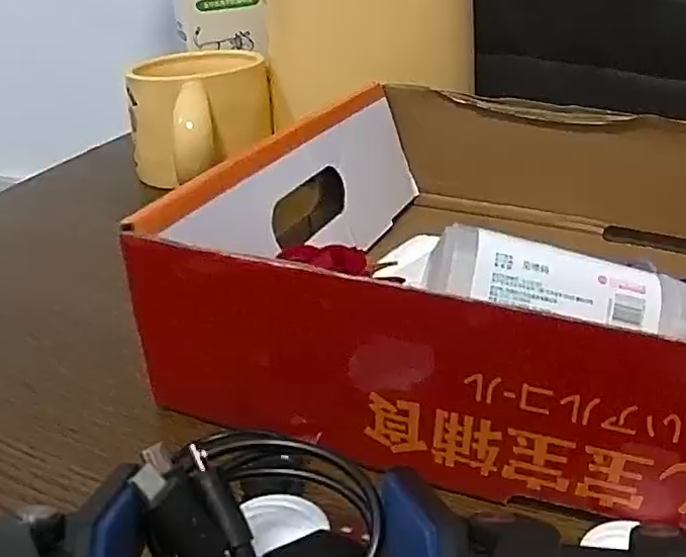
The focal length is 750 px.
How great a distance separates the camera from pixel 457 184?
1.375 ft

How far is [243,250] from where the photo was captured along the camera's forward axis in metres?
0.291

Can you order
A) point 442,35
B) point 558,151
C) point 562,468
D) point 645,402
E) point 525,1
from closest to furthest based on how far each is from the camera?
point 645,402
point 562,468
point 558,151
point 442,35
point 525,1

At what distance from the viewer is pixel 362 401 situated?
0.717 feet

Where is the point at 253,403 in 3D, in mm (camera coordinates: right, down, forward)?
(-29, 41, 241)

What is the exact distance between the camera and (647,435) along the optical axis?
0.182 m

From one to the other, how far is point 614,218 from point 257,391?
24.0 centimetres

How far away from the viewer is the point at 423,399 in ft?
0.683

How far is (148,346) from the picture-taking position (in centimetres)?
25.2

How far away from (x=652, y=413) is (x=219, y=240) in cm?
16.7

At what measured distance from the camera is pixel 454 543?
0.098 metres

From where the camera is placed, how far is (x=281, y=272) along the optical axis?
208 mm

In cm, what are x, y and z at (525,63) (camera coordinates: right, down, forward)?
(13.8, -16.0, 53.4)

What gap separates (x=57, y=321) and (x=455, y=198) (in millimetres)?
226

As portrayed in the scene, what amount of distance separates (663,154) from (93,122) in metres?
0.740

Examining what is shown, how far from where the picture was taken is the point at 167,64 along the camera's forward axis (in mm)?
512

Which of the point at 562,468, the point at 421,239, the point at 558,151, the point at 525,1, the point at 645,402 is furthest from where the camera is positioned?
the point at 525,1

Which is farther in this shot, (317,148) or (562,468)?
(317,148)

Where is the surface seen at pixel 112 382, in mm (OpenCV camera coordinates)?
(-90, 41, 284)

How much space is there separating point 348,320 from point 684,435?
0.096 metres

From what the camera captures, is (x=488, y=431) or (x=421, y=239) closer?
(x=488, y=431)

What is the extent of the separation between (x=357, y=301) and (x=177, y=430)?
0.094m

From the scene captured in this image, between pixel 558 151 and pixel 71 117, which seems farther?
pixel 71 117
